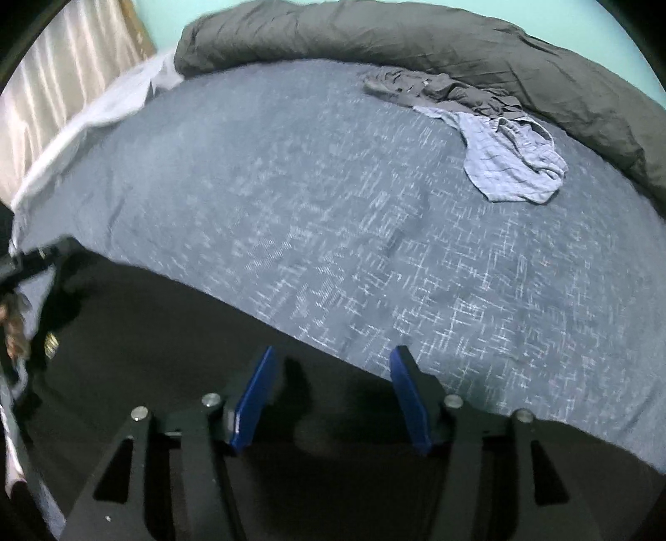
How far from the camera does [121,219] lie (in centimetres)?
25.0

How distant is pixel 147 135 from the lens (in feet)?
1.265

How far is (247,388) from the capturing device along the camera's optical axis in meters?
0.085

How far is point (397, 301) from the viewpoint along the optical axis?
17.2 centimetres

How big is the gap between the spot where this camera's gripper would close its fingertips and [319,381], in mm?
19

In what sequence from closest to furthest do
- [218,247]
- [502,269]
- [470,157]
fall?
[502,269]
[218,247]
[470,157]

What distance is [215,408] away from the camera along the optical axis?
0.072 m

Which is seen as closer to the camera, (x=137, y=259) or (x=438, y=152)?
(x=137, y=259)

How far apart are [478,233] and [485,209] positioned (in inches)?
1.37

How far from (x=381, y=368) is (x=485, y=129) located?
0.333m

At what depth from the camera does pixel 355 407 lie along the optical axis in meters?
0.126

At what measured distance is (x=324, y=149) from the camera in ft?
0.829

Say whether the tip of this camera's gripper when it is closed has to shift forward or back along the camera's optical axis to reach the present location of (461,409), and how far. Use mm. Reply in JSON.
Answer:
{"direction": "back", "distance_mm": 60}

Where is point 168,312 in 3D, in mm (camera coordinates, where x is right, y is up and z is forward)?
(-112, -18, 149)

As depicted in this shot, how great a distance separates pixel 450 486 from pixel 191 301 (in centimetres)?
17.7

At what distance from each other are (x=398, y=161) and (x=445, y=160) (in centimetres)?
5.6

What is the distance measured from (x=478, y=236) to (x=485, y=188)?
7.0 cm

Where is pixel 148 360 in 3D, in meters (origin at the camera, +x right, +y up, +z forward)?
(-0.111, -0.044, 0.120)

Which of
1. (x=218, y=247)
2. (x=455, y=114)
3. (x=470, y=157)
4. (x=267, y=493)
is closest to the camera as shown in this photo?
(x=267, y=493)

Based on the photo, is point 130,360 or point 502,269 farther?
point 502,269

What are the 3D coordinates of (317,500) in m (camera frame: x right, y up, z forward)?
(-0.007, -0.101, 0.089)

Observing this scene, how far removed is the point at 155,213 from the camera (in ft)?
0.786

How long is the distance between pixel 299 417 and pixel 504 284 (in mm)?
174

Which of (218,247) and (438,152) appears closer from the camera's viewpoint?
(218,247)

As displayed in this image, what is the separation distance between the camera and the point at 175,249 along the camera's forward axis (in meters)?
0.209

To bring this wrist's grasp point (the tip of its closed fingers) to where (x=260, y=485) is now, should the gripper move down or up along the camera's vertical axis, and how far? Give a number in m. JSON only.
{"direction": "down", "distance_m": 0.057}

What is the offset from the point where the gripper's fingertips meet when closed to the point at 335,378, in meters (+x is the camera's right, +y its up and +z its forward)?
(0.000, -0.015, 0.007)
